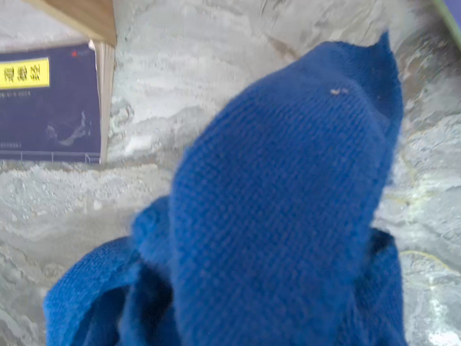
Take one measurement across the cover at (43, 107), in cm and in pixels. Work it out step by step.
True span: about 13.1 cm
Edge pixels: (43, 160), (44, 49)
Span in pixels = sqrt((44 - 43)^2 + (160 - 49)^2) = 111 px
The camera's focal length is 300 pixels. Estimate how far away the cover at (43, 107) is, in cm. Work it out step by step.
Distance = focal length * true span / span in pixels = 300 * 13.1 / 111 = 35.4 cm
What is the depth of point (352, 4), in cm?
30.2
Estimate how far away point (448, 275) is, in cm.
24.8
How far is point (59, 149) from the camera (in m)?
0.365
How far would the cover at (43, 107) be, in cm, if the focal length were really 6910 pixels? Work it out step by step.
Distance = focal length * true span / span in pixels = 6910 * 13.1 / 111 = 815.5 cm
